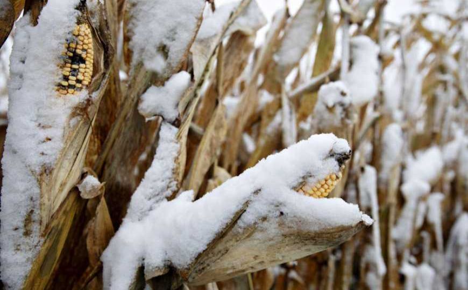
Looking through the camera, the dry corn leaf seen at (207, 149) is about 59.5 centimeters away.
The image puts the tattered husk seen at (262, 249) at a depth of 41.7 centimeters.
